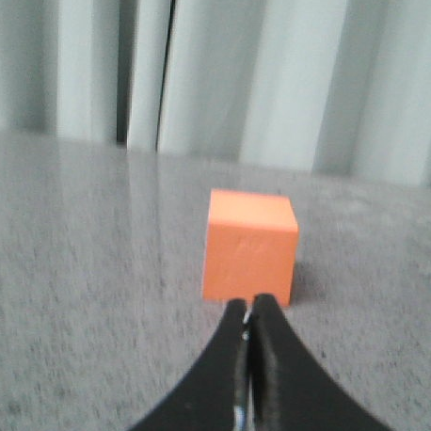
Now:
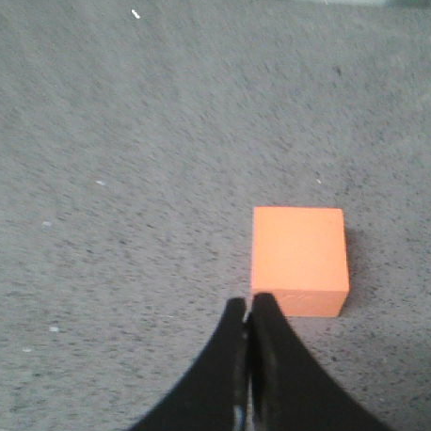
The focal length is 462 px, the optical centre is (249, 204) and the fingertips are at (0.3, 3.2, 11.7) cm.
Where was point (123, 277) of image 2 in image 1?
[69, 271]
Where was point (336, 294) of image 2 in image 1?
[287, 236]
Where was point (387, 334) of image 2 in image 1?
[341, 321]
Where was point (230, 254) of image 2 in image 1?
[181, 264]
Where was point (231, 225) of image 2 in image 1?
[183, 248]
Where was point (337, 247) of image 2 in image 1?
[287, 214]
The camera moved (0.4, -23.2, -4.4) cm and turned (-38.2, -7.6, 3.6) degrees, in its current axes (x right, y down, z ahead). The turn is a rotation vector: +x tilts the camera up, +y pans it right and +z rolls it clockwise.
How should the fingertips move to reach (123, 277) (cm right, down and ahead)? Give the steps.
Same point in image 1: (69, 271)
Lens distortion: small
Without the rotation = (69, 271) rotated by (38.2, 7.6, -3.6) degrees = (114, -47)
Parallax in y = -47 - 277 = -324 px
Pixels from centre = -47 - 204 = -251 px
Depth = (focal length × move down - pixels from centre × move ahead) / parallax = (462 × (-23.2) - (-251) × (-4.4)) / (-324) = (-10718.4 - 1104.4) / (-324) = -11822.8 / (-324) = 36.5 cm
Right of the camera = (x - centre x) × depth / focal length = (123 - 249) × 36.5 / 462 = -10.0 cm
Down from the camera = (y - centre y) × depth / focal length = (277 - 204) × 36.5 / 462 = 5.8 cm
Offset = (right, down, depth) - fingertips = (-10.0, 5.8, 36.5) - (0.3, 3.2, 11.7) = (-10.3, 2.6, 24.8) cm
Is that point where the fingertips would close? no
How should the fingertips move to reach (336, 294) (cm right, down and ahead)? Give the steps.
Same point in image 1: (287, 236)
Lens distortion: small
Without the rotation = (287, 236) rotated by (38.2, 7.6, -3.6) degrees = (358, -120)
Parallax in y = -120 - 294 = -414 px
Pixels from centre = -120 - 204 = -324 px
Depth = (focal length × move down - pixels from centre × move ahead) / parallax = (462 × (-23.2) - (-324) × (-4.4)) / (-414) = (-10718.4 - 1425.6) / (-414) = -12144 / (-414) = 29.3 cm
Right of the camera = (x - centre x) × depth / focal length = (336 - 249) × 29.3 / 462 = 5.5 cm
Down from the camera = (y - centre y) × depth / focal length = (294 - 204) × 29.3 / 462 = 5.7 cm
Offset = (right, down, depth) - fingertips = (5.5, 5.7, 29.3) - (0.3, 3.2, 11.7) = (5.2, 2.5, 17.6) cm
Is that point where the fingertips would close? no
